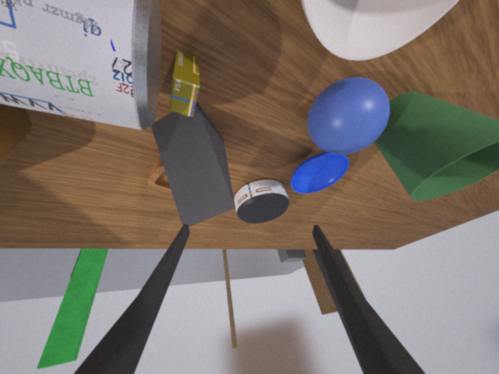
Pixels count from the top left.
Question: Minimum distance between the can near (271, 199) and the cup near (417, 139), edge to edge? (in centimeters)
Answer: 12.8 centimetres

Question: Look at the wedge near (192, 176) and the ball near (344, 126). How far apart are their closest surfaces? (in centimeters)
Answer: 8.5 centimetres

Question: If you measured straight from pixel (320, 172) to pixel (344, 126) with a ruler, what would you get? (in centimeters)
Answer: 14.4 centimetres

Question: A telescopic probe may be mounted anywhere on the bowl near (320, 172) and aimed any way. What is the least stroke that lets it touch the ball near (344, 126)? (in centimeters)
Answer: 2.5 centimetres

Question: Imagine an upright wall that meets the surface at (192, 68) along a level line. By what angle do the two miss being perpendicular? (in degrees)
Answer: 90°

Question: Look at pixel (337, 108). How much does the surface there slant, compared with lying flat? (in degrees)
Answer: 66°

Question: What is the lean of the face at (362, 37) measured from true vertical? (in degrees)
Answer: 24°

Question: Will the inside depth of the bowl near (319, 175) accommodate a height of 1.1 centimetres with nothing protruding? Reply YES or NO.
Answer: YES

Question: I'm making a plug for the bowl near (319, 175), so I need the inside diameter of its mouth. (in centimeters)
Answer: 8.0 centimetres

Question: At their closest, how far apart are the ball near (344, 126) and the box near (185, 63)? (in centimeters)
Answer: 10.0 centimetres

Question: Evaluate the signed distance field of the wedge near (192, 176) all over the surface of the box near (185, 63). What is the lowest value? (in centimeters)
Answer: 1.1 centimetres

